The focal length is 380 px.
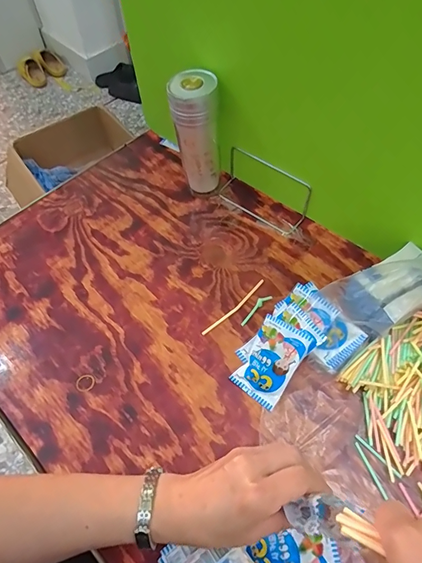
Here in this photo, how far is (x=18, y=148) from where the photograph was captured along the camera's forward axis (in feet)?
3.554

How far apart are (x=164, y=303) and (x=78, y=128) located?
815 millimetres

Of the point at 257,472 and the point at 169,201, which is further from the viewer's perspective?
the point at 169,201

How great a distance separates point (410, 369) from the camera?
0.471m

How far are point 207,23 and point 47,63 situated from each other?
1441mm

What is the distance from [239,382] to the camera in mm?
495

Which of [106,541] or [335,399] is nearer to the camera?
[106,541]

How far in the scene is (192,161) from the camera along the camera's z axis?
593mm

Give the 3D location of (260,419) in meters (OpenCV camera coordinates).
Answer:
(0.060, 0.167, 0.463)

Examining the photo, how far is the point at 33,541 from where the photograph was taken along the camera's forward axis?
29.4 centimetres

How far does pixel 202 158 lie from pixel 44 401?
40.9cm

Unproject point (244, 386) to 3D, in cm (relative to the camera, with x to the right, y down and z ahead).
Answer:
(4.2, 13.4, 49.2)

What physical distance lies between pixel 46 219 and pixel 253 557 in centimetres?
56.3

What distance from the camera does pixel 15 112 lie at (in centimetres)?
169.2

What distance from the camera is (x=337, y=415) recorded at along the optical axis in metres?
0.471

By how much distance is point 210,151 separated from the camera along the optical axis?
585 millimetres

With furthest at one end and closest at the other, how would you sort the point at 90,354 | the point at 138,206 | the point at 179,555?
1. the point at 138,206
2. the point at 90,354
3. the point at 179,555

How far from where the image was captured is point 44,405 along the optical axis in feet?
1.617

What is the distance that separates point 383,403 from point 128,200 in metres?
0.492

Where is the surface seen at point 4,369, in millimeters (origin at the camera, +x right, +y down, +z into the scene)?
(-277, 117, 516)

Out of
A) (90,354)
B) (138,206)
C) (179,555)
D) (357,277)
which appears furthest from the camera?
(138,206)

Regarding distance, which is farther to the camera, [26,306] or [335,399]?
[26,306]

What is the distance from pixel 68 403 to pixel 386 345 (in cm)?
41.4
